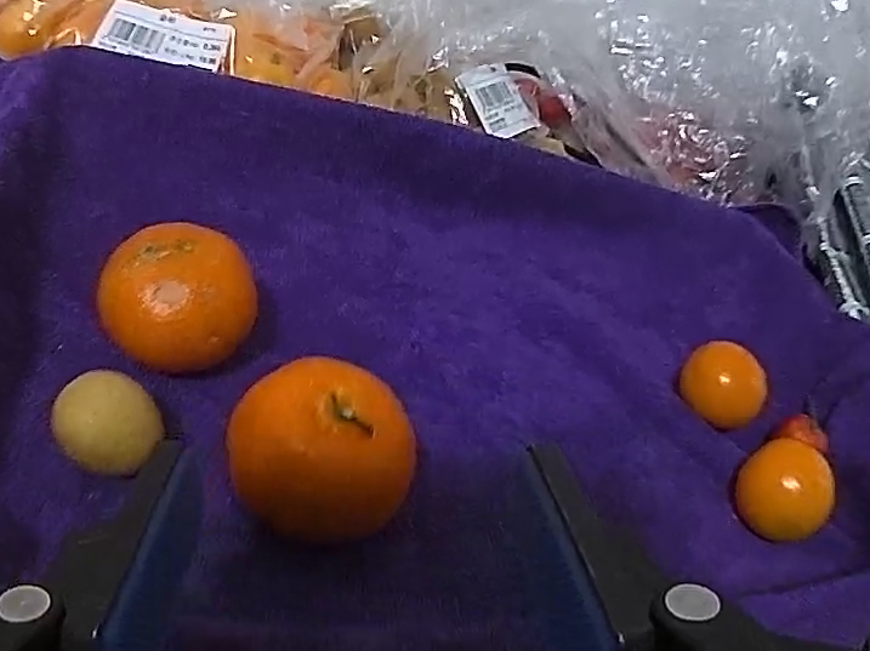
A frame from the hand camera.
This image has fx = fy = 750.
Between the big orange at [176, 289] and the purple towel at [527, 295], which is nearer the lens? big orange
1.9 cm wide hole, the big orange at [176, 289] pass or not No.
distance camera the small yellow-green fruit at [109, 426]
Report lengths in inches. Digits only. 6.1
